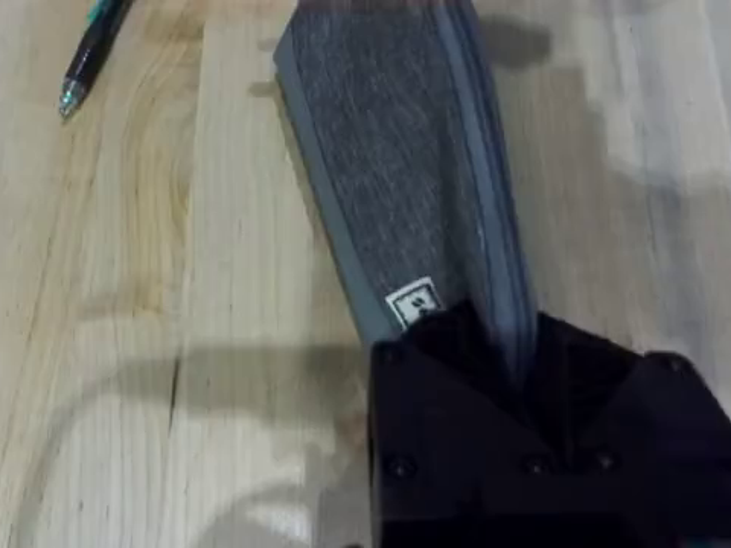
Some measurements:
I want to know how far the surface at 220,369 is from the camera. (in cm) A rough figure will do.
25 centimetres
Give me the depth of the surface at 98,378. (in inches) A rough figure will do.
10 inches
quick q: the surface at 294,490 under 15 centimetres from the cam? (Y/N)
N
